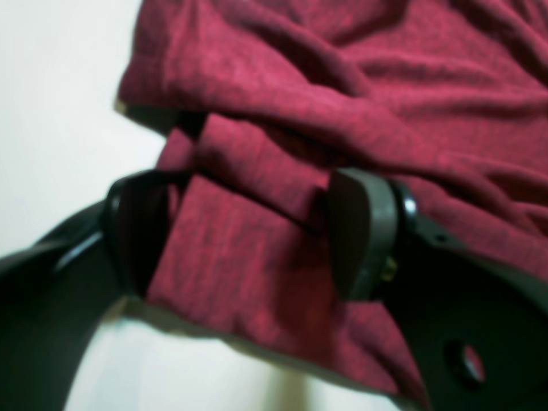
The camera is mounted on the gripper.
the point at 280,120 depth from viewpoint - 120 mm
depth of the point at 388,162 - 124 mm
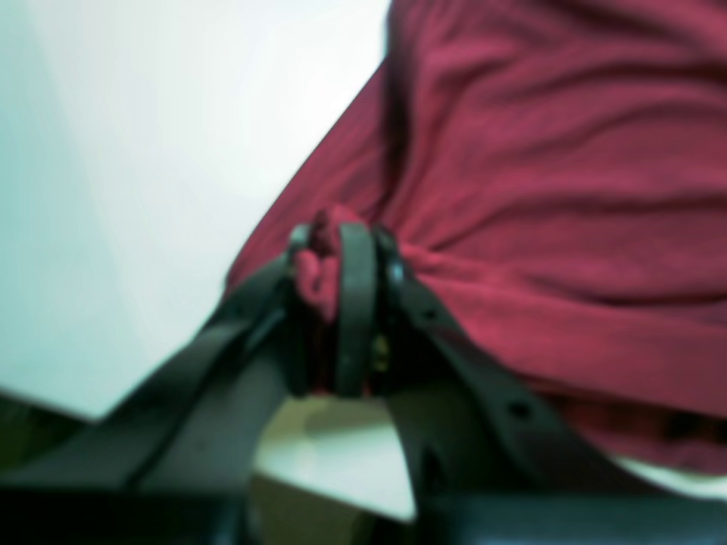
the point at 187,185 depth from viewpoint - 168 mm
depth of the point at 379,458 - 172 mm
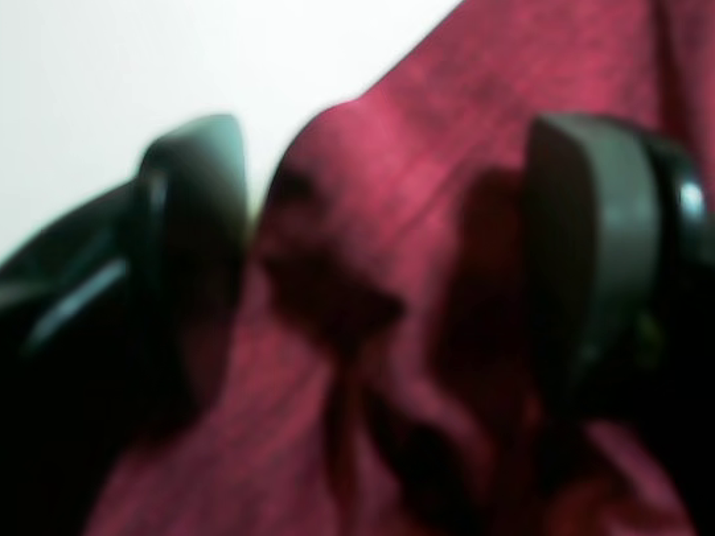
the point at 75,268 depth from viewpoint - 79 mm
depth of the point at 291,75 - 129 mm
